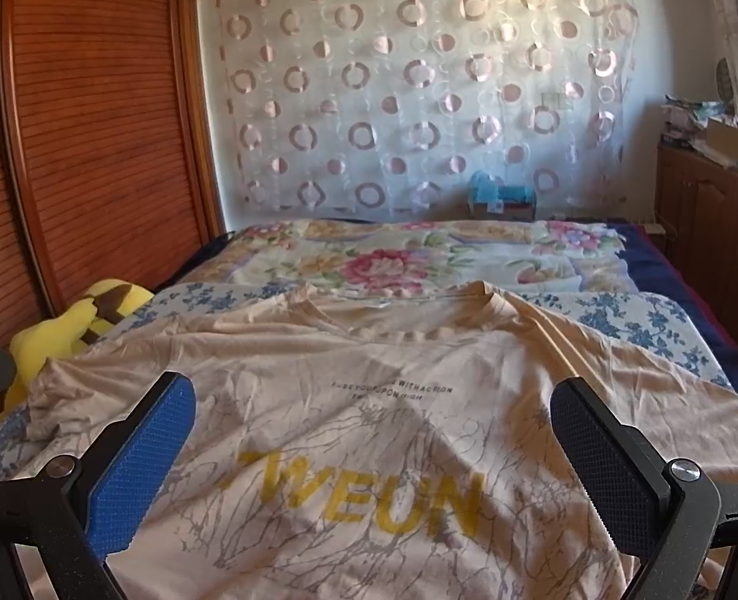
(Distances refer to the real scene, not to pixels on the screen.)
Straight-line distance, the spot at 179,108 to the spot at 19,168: 0.68 m.
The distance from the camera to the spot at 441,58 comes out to 1.83 m.
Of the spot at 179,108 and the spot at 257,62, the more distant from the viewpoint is the spot at 257,62.
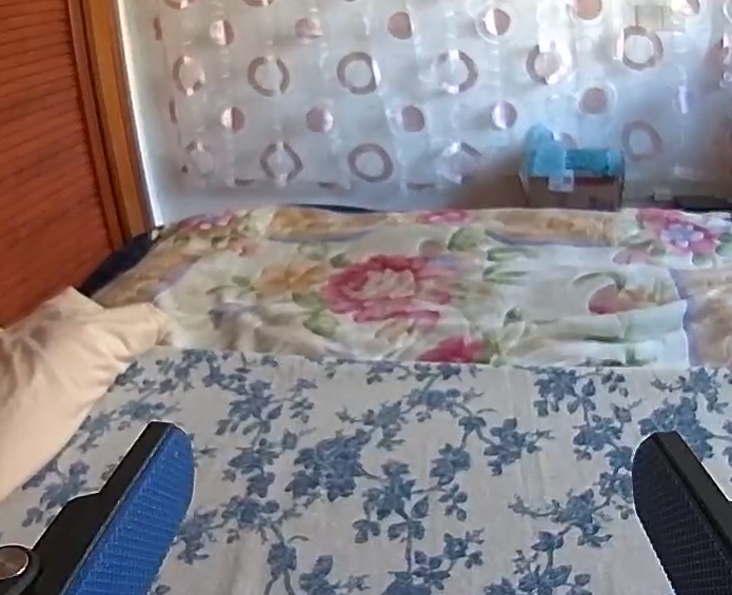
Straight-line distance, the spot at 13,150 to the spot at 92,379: 0.86 m.
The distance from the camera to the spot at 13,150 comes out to 1.12 m.
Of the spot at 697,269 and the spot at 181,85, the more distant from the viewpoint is the spot at 181,85.
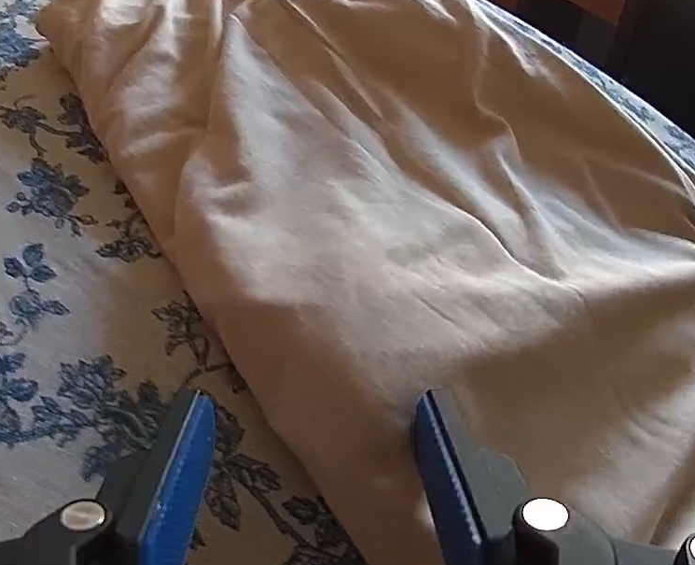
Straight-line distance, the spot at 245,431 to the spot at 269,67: 0.14 m.
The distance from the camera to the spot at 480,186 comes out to 0.19 m.
